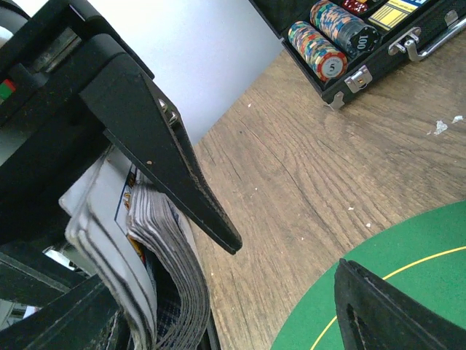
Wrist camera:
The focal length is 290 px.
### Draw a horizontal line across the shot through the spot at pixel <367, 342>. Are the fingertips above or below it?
above

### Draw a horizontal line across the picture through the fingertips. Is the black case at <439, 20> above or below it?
above

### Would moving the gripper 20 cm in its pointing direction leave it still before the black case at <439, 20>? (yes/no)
yes

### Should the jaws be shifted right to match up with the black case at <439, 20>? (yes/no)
yes

